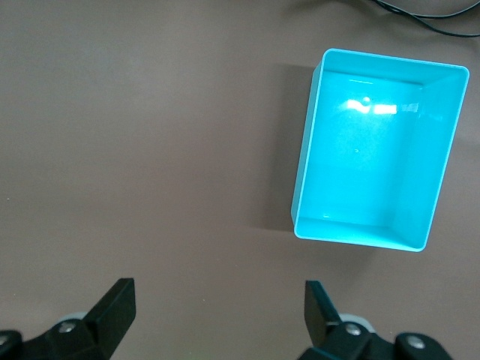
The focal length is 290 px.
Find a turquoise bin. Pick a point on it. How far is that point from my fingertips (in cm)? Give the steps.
Where the fingertips would meet: at (222, 286), depth ≈ 16.4 cm
Turquoise bin: at (382, 112), depth ≈ 57.4 cm
Forward = object depth − fingertip depth = 57.4 − 16.4 = 41.0 cm
Right of the fingertips ≈ 29.1 cm
Down from the fingertips ≈ -19.6 cm
Straight-line distance = √(forward² + right² + down²) = √(41.0² + 29.1² + (-19.6)²) = 54.0 cm
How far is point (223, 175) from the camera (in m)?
0.598
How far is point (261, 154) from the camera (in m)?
0.590
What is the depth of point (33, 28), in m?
0.549
